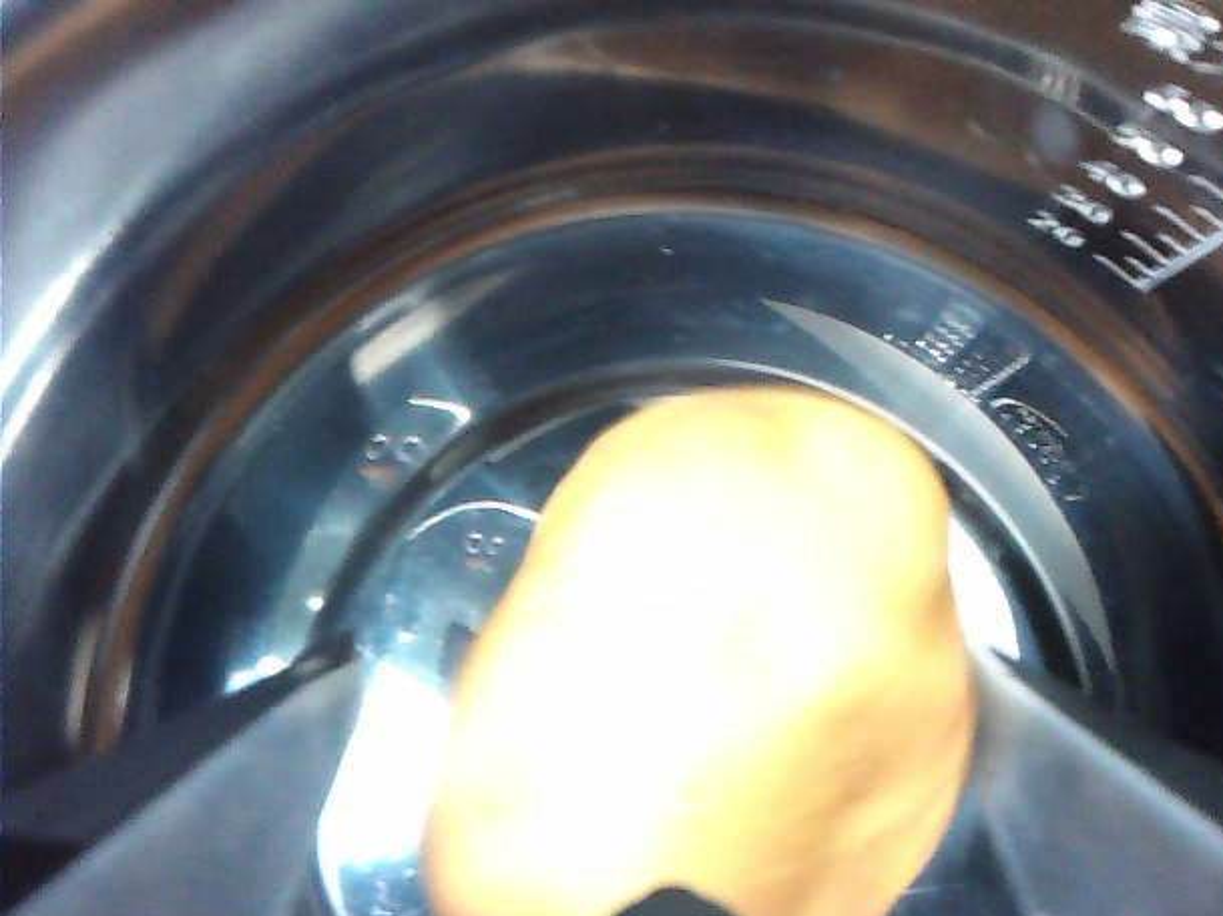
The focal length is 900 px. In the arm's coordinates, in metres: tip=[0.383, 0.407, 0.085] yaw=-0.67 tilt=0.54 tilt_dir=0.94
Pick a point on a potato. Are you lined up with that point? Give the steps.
Potato: pixel (701, 681)
Spot straight below the gripper: (657, 654)
Error right in the image ~ 0.005 m
Error up in the image ~ -0.002 m
Image right, in the arm's axes = (cos(yaw), sin(yaw)) = (cos(-0.67), sin(-0.67)) = (0.784, -0.621)
Image up, in the arm's axes = (-sin(yaw), cos(yaw)) = (0.621, 0.784)
Move = error right * image right + error up * image up = 0.005 * (0.784, -0.621) + (-0.002) * (0.621, 0.784) = (0.003, -0.005) m
Goal = tip + move = (0.383, 0.407) + (0.003, -0.005) = (0.386, 0.402) m
Length of the move = sqrt(0.003**2 + (-0.005)**2) = 0.006 m
Lined up (within 0.02 m)? 0.006 < 0.02, so yes
